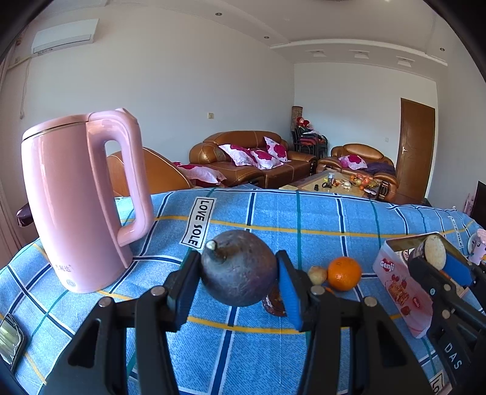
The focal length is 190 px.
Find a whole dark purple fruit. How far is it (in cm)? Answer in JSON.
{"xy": [238, 267], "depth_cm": 9.5}
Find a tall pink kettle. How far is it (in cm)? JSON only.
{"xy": [81, 197], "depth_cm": 15.1}
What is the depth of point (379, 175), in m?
2.397
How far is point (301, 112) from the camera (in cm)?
383.3
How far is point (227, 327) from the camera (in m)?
0.156
